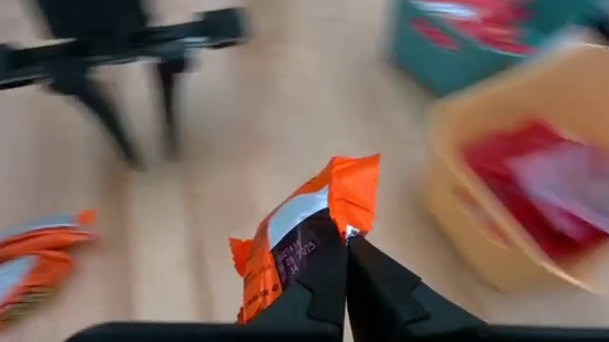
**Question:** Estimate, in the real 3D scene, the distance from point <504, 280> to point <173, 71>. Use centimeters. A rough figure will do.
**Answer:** 27 centimeters.

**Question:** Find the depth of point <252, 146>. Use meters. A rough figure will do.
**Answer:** 0.31 meters.

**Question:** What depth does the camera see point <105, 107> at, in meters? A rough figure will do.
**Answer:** 0.25 meters.

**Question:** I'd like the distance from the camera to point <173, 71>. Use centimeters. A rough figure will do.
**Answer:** 26 centimeters.

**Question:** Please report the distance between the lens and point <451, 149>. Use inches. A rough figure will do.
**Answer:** 11 inches.

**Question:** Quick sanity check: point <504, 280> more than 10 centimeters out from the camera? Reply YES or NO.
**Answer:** YES.

